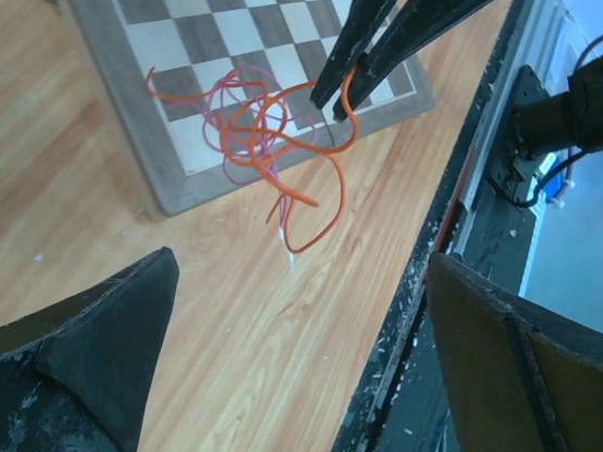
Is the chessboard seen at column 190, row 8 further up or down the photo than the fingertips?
up
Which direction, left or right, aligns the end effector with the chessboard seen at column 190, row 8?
left
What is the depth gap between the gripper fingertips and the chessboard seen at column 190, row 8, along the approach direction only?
8.2 inches
